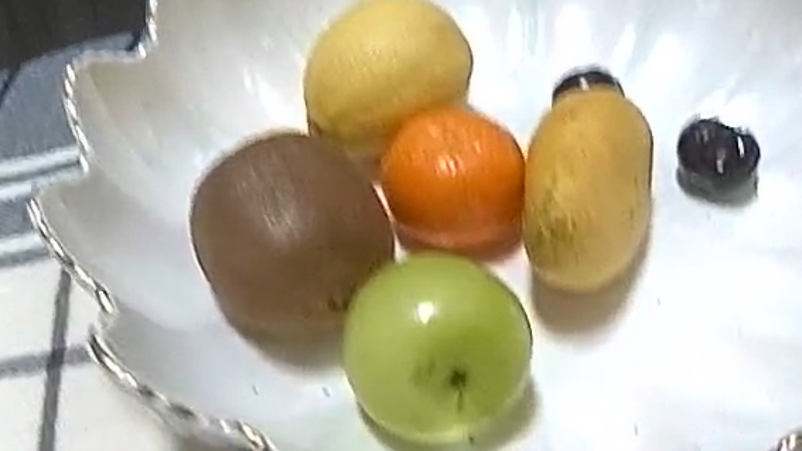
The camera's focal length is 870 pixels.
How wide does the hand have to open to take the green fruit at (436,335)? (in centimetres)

roughly 4.7 cm

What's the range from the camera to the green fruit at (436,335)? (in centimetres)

roughly 20.8 cm

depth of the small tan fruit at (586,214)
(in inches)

roughly 9.0 in

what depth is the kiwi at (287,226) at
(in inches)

roughly 9.1 in

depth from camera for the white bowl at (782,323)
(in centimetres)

roughly 24.6 cm

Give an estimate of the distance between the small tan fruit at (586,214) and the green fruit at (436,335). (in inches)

roughly 2.2 in

